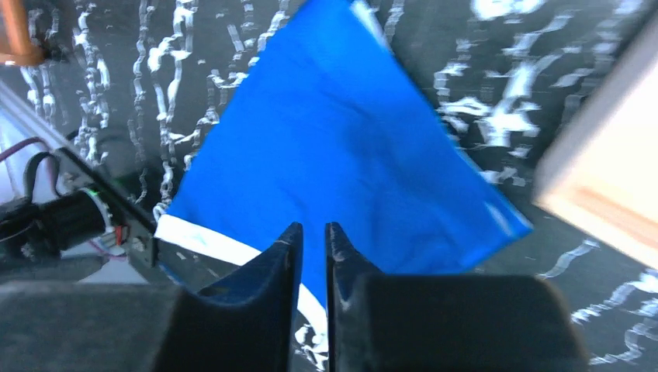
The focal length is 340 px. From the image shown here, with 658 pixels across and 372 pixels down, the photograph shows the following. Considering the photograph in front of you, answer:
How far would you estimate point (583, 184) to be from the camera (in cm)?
14.7

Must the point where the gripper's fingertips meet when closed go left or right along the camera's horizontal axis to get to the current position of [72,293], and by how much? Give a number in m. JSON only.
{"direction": "left", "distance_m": 0.018}

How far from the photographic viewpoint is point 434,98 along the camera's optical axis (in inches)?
6.77

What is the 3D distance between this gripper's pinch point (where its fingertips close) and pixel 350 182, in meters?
0.065

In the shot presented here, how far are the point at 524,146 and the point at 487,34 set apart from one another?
0.179 feet

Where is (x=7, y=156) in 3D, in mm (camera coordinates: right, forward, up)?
(-402, 416, 42)

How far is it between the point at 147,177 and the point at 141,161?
1.8 centimetres

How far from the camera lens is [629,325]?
0.536 feet

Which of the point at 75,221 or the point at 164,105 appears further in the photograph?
the point at 75,221

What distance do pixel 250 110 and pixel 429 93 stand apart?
114mm

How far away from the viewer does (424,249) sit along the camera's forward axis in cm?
18.8

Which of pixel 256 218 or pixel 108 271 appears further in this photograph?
pixel 108 271

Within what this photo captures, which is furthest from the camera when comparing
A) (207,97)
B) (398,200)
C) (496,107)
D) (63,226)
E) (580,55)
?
(63,226)

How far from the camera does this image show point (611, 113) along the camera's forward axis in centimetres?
10.3

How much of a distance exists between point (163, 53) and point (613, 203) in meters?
0.306

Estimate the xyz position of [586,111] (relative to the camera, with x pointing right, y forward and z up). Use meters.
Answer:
(0.106, 0.137, 0.032)

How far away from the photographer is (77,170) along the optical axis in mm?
429

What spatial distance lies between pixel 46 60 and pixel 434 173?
1.455ft

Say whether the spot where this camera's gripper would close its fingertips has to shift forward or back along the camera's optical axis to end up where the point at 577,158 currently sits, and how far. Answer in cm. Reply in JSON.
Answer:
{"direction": "back", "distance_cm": 4.1}

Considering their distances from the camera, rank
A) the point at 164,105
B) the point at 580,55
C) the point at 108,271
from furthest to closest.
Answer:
the point at 108,271, the point at 164,105, the point at 580,55

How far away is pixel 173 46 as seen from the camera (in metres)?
0.258

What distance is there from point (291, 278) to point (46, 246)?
0.382 m

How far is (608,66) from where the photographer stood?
5.20 inches

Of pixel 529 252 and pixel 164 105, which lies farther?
pixel 164 105

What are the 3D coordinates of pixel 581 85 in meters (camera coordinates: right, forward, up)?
(0.105, 0.139, 0.043)

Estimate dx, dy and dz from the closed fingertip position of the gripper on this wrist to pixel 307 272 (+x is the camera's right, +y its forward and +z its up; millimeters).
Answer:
(-9, 110, -46)

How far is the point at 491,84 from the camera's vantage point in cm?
15.6
